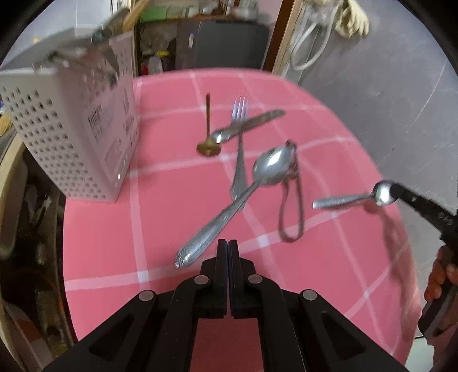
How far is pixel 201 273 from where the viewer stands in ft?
0.280

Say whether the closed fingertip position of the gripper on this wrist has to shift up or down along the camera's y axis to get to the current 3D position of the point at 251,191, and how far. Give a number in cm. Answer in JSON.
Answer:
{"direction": "up", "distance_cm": 4.3}

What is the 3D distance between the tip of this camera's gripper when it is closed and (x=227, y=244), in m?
0.020

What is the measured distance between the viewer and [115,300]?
0.331 ft

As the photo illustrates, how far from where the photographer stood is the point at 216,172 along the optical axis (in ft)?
0.598

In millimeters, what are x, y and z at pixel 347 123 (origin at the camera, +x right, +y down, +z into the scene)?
(518, -328, 577)

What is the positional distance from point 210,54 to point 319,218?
1.077m

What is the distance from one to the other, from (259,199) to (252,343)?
0.428 ft

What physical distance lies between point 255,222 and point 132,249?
0.110 m

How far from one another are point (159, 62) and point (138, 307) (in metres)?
1.662

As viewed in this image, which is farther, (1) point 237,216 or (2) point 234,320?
(1) point 237,216

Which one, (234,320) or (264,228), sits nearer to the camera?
(234,320)

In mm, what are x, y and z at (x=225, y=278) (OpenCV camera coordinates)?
(0, 38, 79)

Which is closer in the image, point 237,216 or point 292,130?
point 237,216

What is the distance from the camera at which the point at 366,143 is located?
0.522 metres

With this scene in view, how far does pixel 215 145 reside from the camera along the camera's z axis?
7.84 inches

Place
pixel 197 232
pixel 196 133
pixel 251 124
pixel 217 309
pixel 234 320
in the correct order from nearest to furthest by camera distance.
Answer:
pixel 217 309 → pixel 234 320 → pixel 197 232 → pixel 196 133 → pixel 251 124

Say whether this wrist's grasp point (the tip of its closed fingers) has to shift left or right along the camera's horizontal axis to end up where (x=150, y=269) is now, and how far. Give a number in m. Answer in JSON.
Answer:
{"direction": "left", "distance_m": 0.059}

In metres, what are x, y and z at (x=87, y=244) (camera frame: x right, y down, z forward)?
(-0.126, 0.041, 0.121)

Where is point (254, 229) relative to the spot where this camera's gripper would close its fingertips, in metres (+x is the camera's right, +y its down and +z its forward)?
(0.024, -0.008, 0.022)

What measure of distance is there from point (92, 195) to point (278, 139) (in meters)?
0.236

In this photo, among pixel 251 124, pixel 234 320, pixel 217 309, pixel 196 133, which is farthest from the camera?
pixel 251 124

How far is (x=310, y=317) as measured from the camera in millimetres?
50

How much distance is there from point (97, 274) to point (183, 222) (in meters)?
0.092

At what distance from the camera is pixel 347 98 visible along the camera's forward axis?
0.525m

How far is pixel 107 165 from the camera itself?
123mm

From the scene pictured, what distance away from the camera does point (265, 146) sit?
218mm
